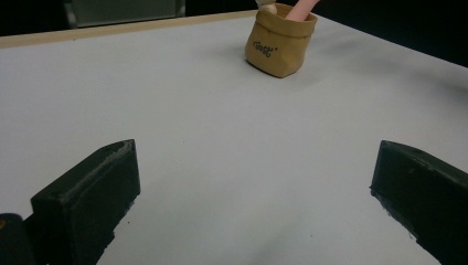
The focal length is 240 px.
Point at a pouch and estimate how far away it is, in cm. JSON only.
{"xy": [278, 41], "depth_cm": 30.4}
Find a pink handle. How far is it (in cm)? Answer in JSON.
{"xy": [299, 12], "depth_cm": 31.9}
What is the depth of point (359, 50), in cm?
49.7
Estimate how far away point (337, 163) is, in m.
0.22
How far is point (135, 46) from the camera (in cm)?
34.3
